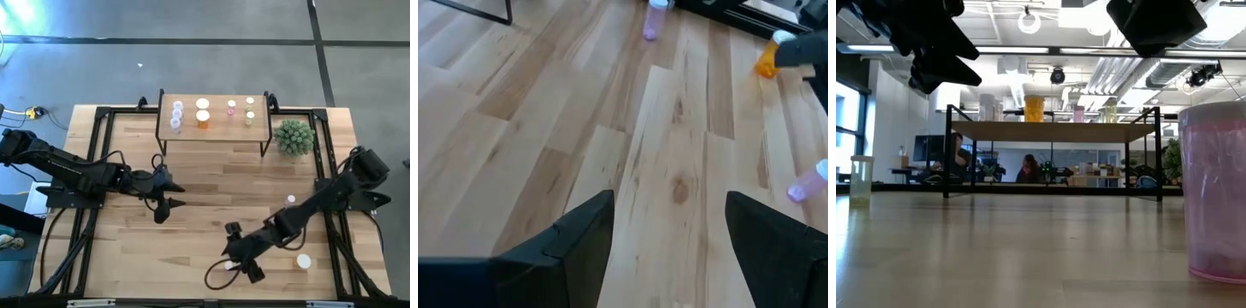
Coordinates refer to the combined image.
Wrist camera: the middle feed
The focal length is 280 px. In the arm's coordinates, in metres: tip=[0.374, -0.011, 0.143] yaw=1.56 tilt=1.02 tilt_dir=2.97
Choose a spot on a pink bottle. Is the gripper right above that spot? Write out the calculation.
Pink bottle: at (815, 181)
Going straight down, the gripper lands at: (613, 291)
Gap right in the image ~ 0.211 m
Gap up in the image ~ 0.114 m
Image right, in the arm's axes = (cos(yaw), sin(yaw)) = (cos(1.56), sin(1.56)) = (0.011, 1.000)
Image up, in the arm's axes = (-sin(yaw), cos(yaw)) = (-1.000, 0.011)
Move = gap right * image right + gap up * image up = 0.211 * (0.011, 1.000) + 0.114 * (-1.000, 0.011) = (-0.112, 0.212) m
Goal = tip + move = (0.374, -0.011) + (-0.112, 0.212) = (0.262, 0.201) m
Length of the move = sqrt((-0.112)**2 + 0.212**2) = 0.240 m
Lined up (within 0.02 m)? 0.240 >= 0.02, so no
